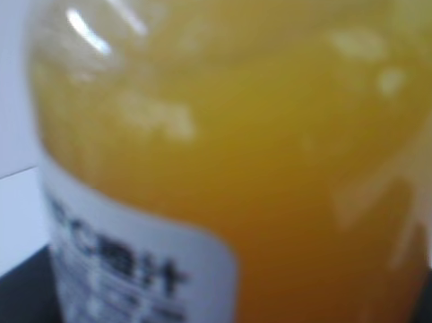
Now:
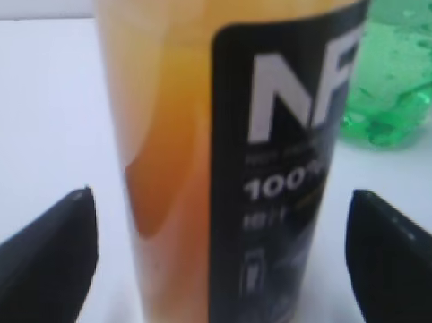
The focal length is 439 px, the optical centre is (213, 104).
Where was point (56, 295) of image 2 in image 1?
on the gripper
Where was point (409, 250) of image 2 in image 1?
on the gripper
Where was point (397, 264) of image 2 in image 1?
on the gripper
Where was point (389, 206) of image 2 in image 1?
on the gripper
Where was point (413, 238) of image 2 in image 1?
on the gripper
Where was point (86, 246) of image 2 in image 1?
on the gripper
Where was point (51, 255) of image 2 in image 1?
on the gripper
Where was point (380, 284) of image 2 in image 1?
on the gripper
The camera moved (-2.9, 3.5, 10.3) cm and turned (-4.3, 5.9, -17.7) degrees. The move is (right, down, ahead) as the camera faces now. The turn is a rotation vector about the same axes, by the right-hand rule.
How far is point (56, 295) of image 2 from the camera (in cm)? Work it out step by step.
Same point in image 1: it moves with the camera, so can't triangulate
Estimated depth ≈ 9.4 cm
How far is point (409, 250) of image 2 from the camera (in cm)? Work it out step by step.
Same point in image 1: it moves with the camera, so can't triangulate
Estimated depth ≈ 8.7 cm
